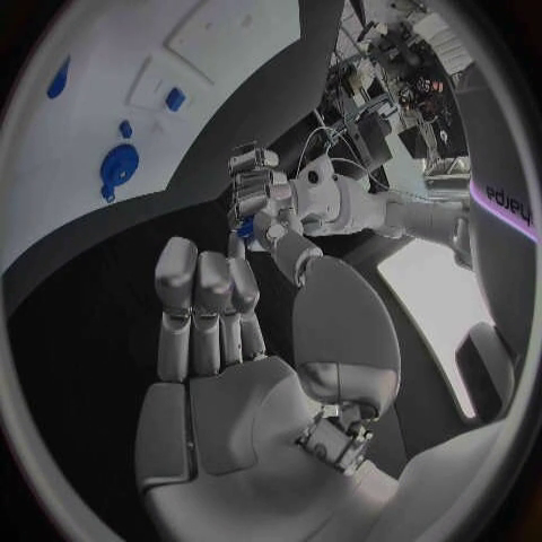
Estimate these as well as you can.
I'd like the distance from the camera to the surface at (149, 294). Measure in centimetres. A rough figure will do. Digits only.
32
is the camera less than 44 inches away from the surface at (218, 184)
Yes.
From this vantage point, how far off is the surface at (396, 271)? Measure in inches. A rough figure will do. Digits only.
68
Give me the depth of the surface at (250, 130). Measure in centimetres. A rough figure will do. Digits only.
37
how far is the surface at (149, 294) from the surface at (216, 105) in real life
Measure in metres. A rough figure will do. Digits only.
0.37
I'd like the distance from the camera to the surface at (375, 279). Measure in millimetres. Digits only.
2119
